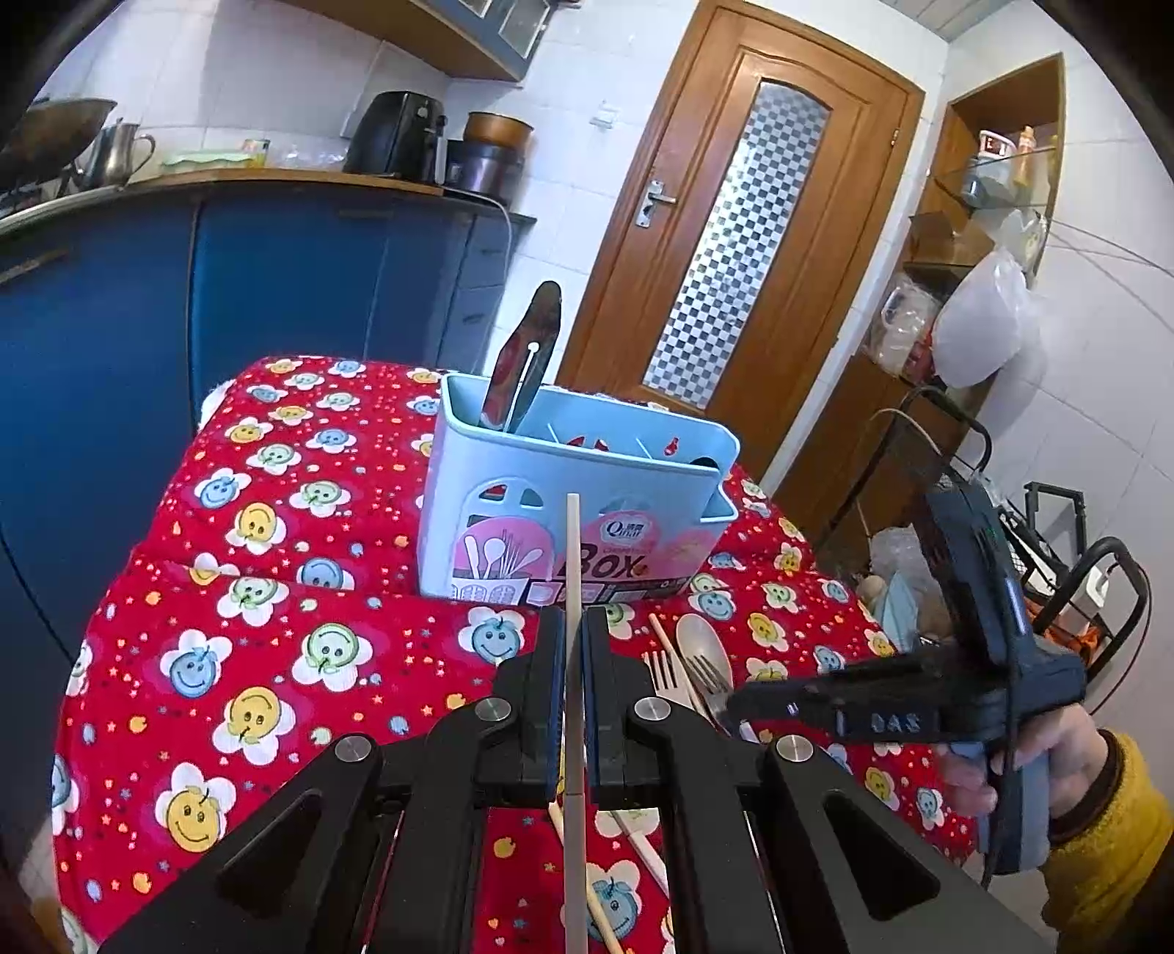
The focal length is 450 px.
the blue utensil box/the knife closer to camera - The knife
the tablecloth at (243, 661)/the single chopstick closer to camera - The single chopstick
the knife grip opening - 19 mm
